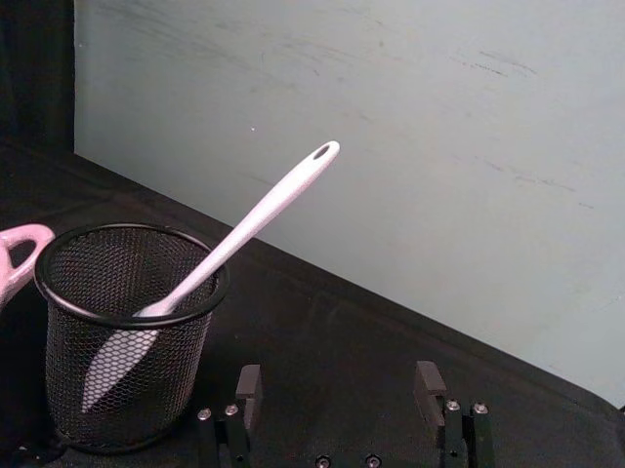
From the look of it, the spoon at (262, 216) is 20.9 centimetres from the camera.
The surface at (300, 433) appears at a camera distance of 27.7 centimetres.
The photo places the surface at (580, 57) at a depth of 54.4 centimetres.
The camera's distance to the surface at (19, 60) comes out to 73.3 centimetres.
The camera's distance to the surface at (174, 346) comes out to 20.6 centimetres.
